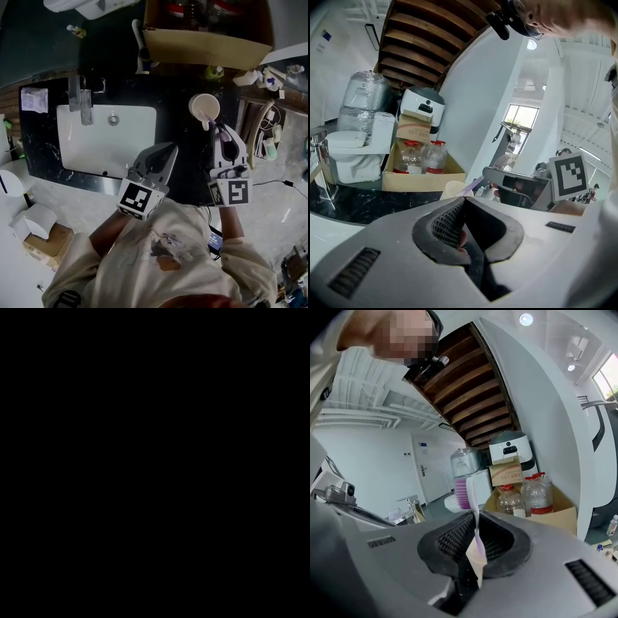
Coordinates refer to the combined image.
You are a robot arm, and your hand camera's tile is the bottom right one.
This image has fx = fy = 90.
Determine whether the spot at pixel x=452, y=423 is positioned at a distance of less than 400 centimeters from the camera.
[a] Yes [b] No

[a]

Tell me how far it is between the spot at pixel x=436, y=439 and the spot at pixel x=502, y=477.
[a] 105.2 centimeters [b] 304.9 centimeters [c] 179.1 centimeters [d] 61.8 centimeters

[b]

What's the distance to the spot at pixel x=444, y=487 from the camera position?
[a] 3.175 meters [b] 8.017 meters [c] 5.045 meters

[a]

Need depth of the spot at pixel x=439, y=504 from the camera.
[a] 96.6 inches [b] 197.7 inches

[a]

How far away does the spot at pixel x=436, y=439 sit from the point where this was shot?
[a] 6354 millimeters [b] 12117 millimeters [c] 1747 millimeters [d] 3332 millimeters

[d]

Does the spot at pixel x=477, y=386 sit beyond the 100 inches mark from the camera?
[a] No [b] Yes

[a]

